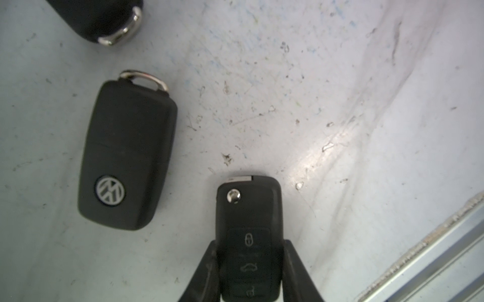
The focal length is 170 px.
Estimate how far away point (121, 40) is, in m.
0.078
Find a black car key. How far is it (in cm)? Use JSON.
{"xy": [248, 209], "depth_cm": 7.8}
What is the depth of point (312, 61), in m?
0.084
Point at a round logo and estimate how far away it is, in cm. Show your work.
Pixel: (110, 190)
Edge pixels: (96, 183), (124, 197)
Size in the image = sqrt((124 - 96)^2 + (197 - 183)^2) = 31 px
Actual size: about 1.3 cm
Depth = focal length * actual size / size in the image = 170 * 1.3 / 31 = 7.1 cm
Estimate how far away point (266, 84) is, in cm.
8.4
